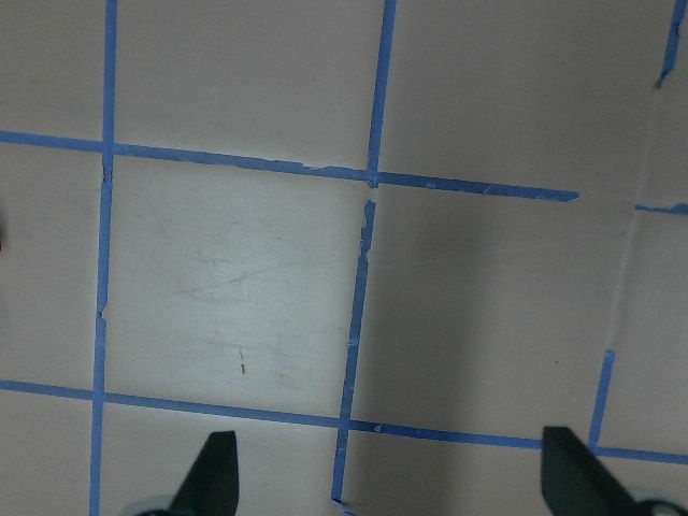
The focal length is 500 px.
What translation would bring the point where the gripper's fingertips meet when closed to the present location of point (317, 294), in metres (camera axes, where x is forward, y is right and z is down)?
(0.306, -0.041, -0.024)

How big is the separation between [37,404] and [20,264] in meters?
0.141

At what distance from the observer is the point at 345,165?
1.467ft

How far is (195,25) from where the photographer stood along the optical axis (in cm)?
43.1

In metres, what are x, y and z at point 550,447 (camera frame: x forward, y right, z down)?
(0.138, 0.056, 0.053)

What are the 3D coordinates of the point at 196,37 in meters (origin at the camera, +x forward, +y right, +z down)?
(0.433, -0.133, -0.192)

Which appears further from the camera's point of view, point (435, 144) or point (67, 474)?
point (67, 474)

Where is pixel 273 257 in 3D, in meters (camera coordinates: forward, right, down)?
(0.462, -0.070, 0.000)

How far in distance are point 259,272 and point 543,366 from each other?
28.2 centimetres

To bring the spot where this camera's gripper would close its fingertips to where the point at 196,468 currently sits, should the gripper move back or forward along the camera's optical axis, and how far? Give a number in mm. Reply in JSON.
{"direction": "back", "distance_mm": 38}

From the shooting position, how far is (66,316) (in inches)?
18.72

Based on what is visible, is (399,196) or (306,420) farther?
(306,420)

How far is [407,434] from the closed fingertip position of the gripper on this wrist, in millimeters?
348

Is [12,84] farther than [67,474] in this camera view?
No

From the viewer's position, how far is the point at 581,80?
0.431m

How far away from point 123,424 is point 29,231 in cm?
20.5

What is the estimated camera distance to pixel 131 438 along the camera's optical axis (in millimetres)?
494

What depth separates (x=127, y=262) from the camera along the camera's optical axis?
1.529 feet

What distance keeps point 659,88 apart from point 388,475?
1.427 ft

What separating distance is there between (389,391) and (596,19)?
378 millimetres

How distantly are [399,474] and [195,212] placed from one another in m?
0.322

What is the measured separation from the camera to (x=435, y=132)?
44.1 centimetres

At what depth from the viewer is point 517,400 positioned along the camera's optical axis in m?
0.478

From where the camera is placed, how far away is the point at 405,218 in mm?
453

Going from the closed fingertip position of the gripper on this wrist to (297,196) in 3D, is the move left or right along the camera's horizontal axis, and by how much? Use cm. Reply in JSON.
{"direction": "left", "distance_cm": 5.9}
